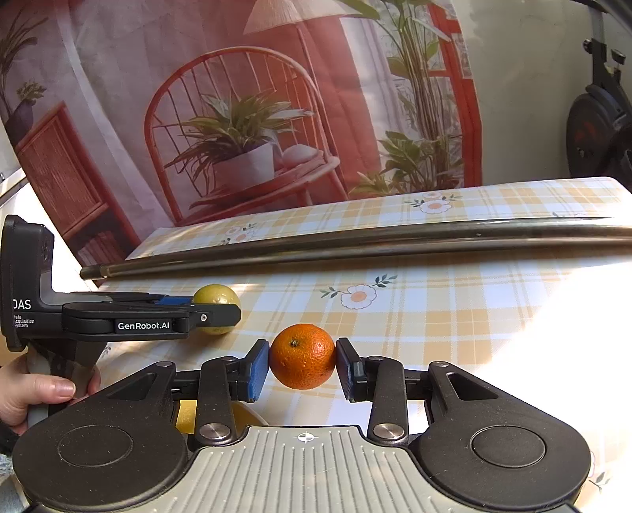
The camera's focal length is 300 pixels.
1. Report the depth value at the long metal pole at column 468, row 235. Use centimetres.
Approx. 23.0 cm
